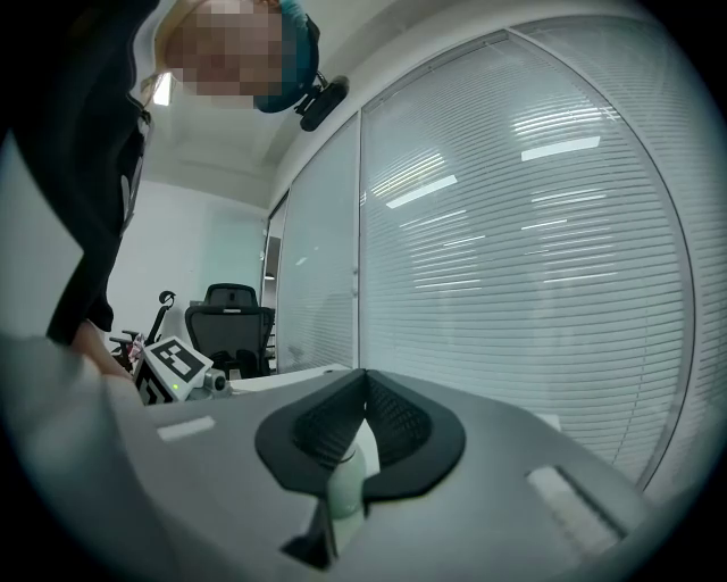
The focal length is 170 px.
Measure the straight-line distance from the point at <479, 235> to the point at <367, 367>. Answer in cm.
63.1 centimetres

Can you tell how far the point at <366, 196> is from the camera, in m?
0.768 metres

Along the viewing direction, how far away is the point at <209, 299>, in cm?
81.0 centimetres

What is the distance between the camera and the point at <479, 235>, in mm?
427 millimetres

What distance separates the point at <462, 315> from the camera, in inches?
17.7 inches

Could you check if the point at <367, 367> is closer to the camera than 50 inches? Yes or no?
Yes

